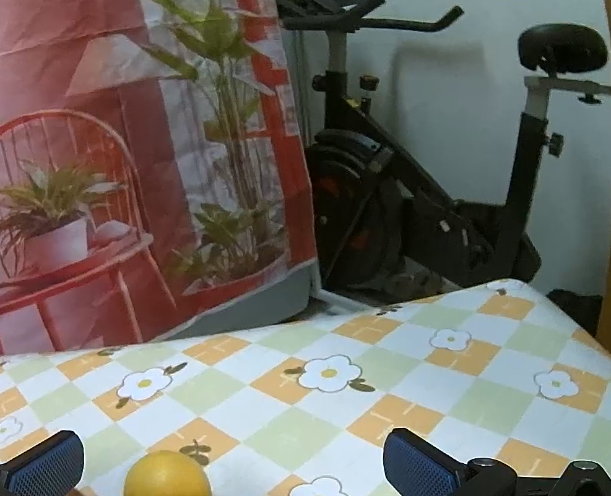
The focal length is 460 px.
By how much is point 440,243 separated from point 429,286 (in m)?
0.186

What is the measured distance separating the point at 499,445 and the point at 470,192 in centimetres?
117.9

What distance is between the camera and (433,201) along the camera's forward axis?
1010 millimetres

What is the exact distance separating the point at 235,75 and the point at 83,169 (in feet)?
1.505

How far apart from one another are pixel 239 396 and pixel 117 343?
2.383 feet

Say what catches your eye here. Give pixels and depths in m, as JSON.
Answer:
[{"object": "flowered tablecloth", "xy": [439, 386], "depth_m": 0.362}, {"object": "yellow orange", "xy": [166, 493], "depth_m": 0.230}]

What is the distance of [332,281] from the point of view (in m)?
1.504

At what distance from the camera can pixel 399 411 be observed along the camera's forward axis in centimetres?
34.0

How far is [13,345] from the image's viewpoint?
2.690ft

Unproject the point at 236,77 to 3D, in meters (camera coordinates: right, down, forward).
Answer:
(-0.162, -0.441, 1.123)

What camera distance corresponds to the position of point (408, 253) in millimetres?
1338

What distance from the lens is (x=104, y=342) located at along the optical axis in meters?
0.974

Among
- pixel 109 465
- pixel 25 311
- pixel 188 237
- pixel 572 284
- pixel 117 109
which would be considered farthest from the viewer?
pixel 572 284

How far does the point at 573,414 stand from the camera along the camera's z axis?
30.0 cm

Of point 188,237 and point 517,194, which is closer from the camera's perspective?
point 517,194

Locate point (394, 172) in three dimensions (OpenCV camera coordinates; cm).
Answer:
(24.5, -21.2, 125.2)

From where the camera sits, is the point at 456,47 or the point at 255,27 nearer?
the point at 255,27

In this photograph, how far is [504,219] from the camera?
1039 mm
